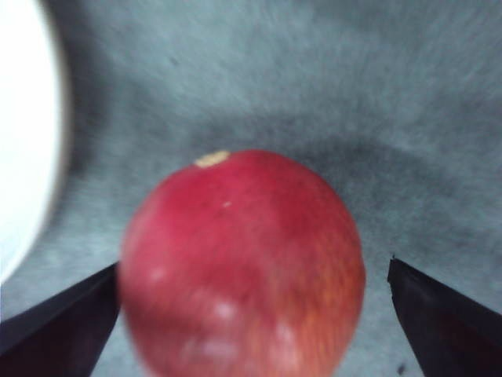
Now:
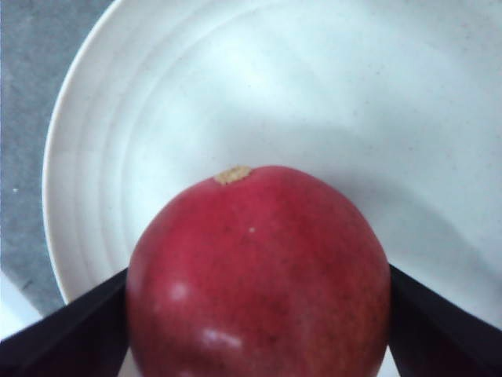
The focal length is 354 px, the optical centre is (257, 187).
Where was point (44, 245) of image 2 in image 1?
out of view
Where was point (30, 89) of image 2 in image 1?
out of view
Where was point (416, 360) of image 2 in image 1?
on the gripper
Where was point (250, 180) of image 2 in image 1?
moved
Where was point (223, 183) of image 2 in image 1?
moved
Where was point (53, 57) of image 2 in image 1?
out of view
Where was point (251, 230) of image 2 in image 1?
moved
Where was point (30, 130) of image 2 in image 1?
out of view
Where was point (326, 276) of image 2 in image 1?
moved
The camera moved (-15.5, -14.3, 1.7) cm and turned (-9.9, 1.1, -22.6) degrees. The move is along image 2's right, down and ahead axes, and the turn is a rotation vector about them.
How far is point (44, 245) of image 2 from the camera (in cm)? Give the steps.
Same point in image 1: out of view, so can't triangulate
Estimated depth: about 16.8 cm
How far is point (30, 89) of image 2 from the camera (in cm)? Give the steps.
Same point in image 1: out of view, so can't triangulate
Estimated depth: about 15.1 cm
